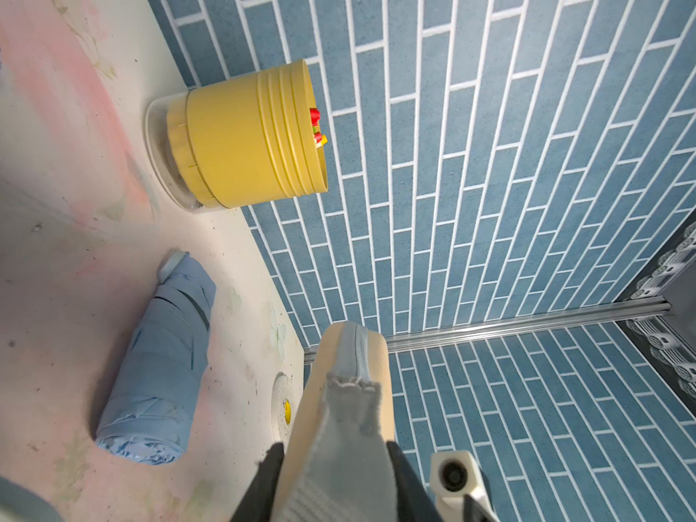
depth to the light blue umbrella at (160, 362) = 0.189m.
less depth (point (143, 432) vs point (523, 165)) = Point (143, 432).
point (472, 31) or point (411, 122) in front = Point (472, 31).
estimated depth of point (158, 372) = 0.185m.
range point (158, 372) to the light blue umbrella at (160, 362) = 0.007m.
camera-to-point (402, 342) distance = 0.811m.
